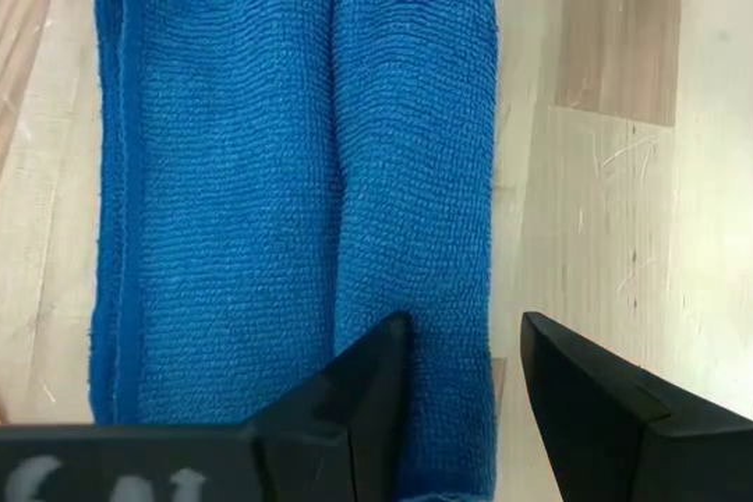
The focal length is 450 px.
Taken left-right from the claw, the blue towel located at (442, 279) is located five millimetres left.
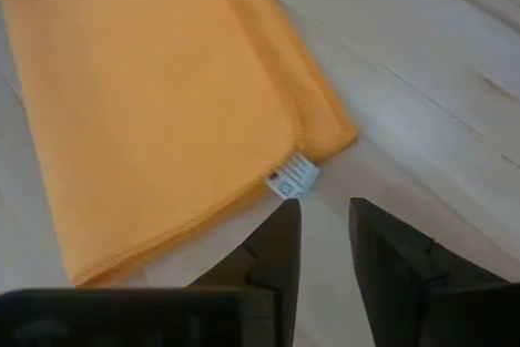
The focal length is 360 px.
Taken left-right from the claw, the white tag is located nine millimetres left.
